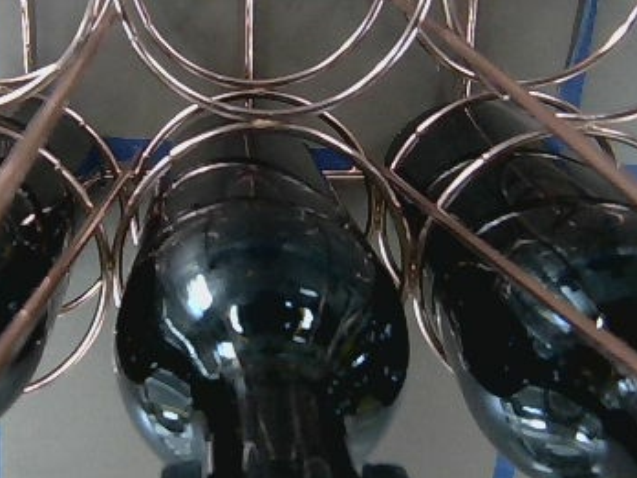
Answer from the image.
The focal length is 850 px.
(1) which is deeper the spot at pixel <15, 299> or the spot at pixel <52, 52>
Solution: the spot at pixel <52, 52>
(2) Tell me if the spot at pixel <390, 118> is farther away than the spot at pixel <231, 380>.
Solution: yes
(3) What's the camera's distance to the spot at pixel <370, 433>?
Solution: approximately 7.8 inches
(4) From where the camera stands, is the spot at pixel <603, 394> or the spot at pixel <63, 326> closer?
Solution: the spot at pixel <603, 394>
